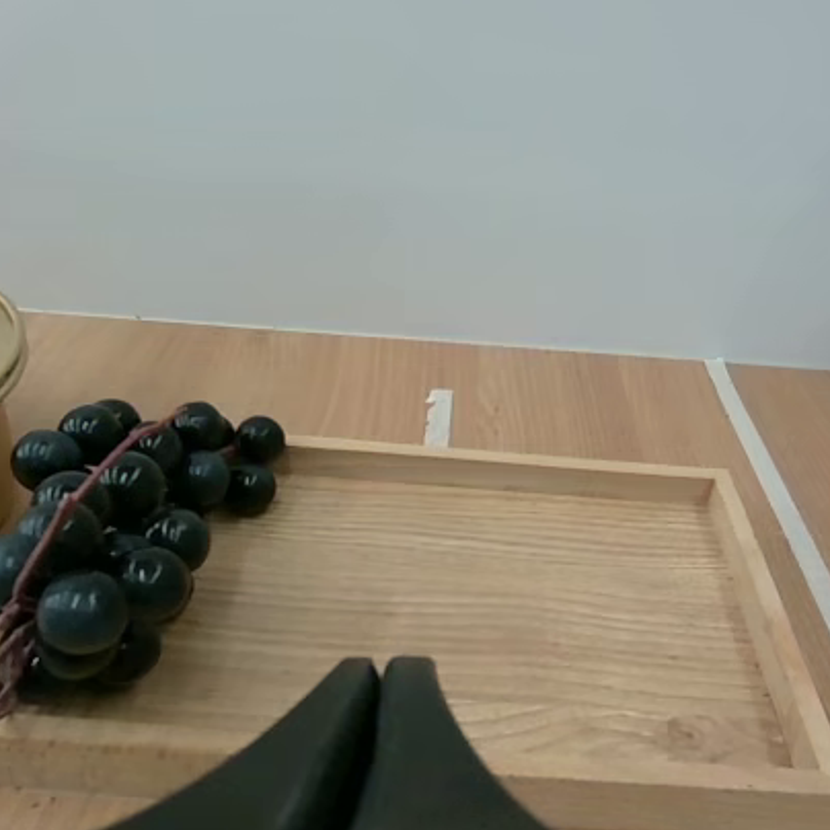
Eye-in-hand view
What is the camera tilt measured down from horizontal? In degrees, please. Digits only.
32
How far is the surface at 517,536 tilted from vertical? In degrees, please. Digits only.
89
